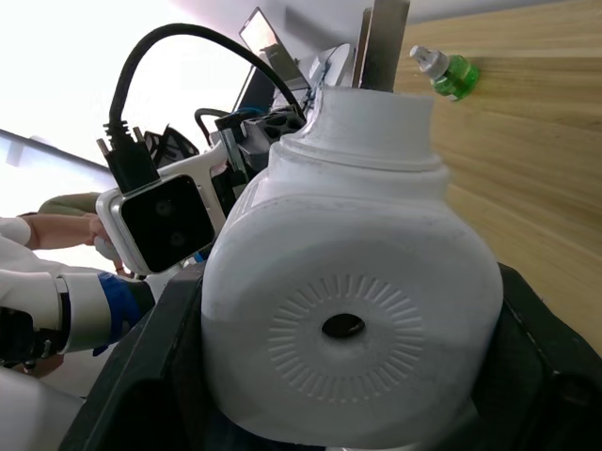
Operator: how far away is the spot at (x=586, y=118) from the camera in this shot
Robot: around 0.285 meters
Operator: What distance separates the spot at (x=373, y=256) from the camera?
Robot: around 0.064 meters
Operator: How much distance separates the camera from the spot at (x=255, y=261)?
Robot: around 0.065 meters
Operator: Given the spot at (x=294, y=414) and the spot at (x=480, y=117), return the one closer to the camera.
Robot: the spot at (x=294, y=414)
Operator: distance from camera to the spot at (x=151, y=215)?
Robot: around 0.175 meters
Operator: Between the spot at (x=294, y=414) and the spot at (x=586, y=118), how far is it?
Robot: around 0.334 meters
Operator: How far away does the spot at (x=314, y=193) sit from the point where this was shot?
Robot: around 0.066 meters
